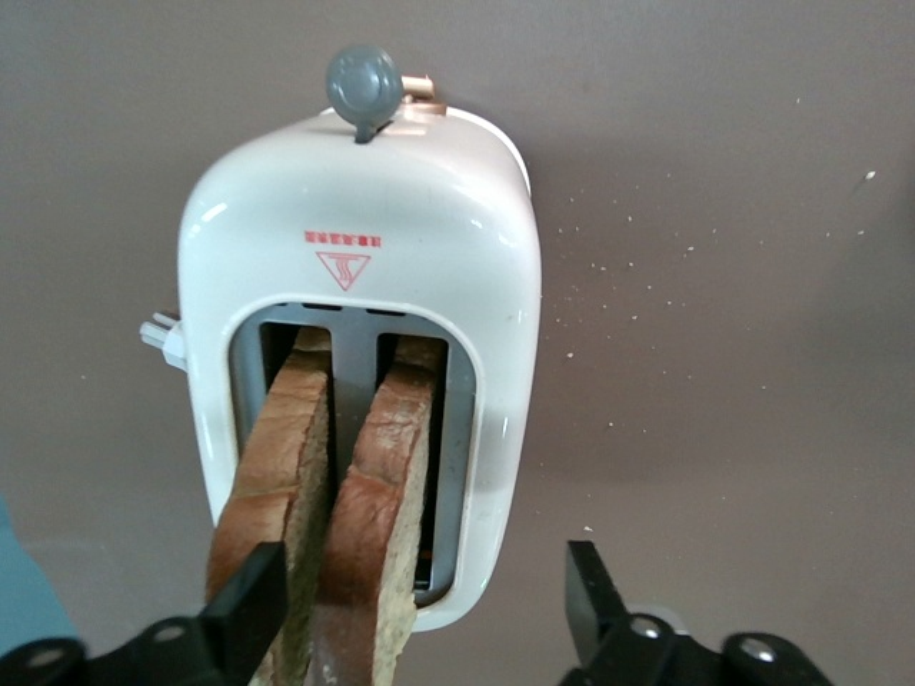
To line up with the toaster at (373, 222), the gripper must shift left.
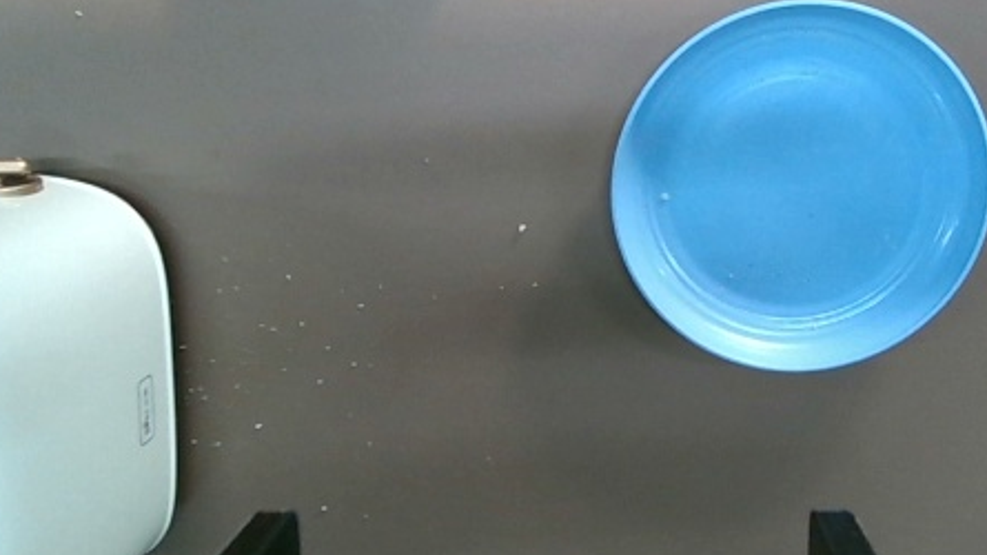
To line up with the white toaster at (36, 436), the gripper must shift left.
